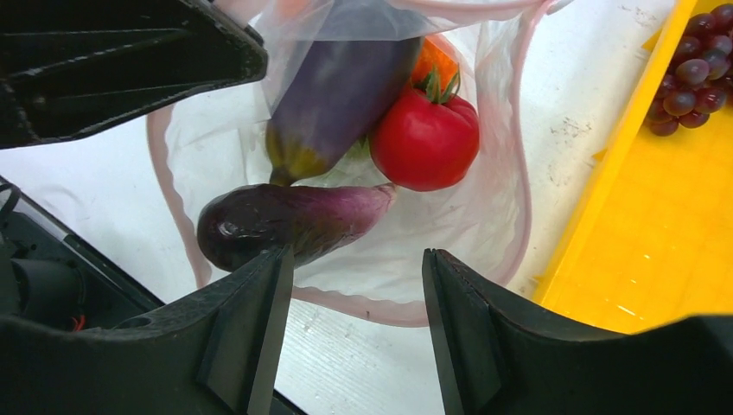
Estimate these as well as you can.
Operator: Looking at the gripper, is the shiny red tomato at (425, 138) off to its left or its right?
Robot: Right.
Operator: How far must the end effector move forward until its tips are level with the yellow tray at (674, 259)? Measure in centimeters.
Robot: 9.1cm.
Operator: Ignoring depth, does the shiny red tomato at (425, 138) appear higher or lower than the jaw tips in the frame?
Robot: Higher.
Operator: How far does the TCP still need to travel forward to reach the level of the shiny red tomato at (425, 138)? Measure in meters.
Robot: 0.105m.
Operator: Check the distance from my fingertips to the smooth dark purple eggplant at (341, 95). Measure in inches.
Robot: 3.8in.
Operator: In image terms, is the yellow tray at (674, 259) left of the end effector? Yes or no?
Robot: No.
